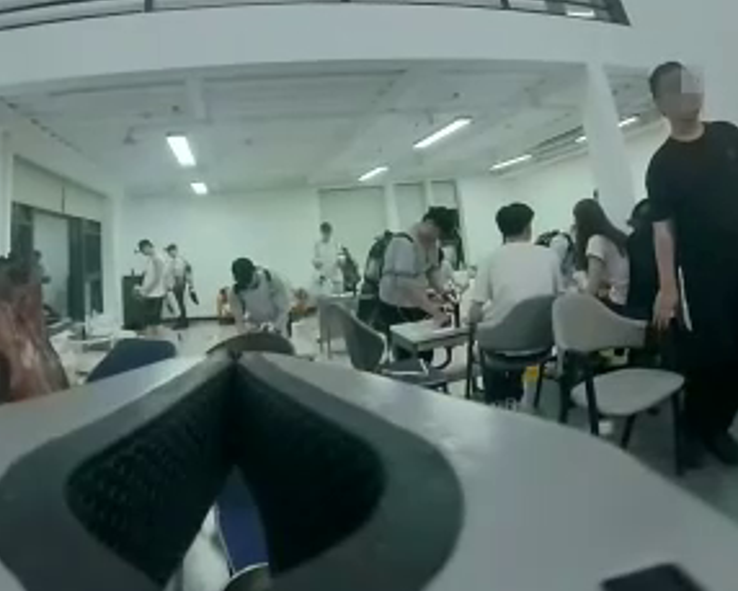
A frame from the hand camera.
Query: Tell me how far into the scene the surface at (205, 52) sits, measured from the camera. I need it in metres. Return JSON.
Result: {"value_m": 2.19}
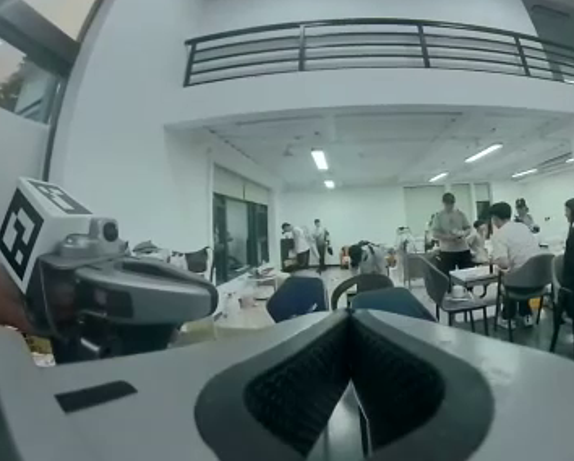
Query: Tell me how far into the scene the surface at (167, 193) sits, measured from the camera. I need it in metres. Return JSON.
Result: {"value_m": 3.39}
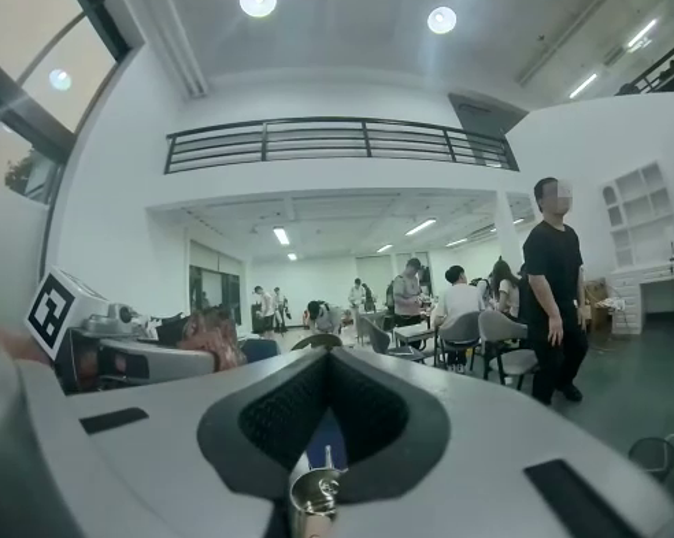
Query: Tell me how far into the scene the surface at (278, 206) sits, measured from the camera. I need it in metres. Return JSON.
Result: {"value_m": 3.68}
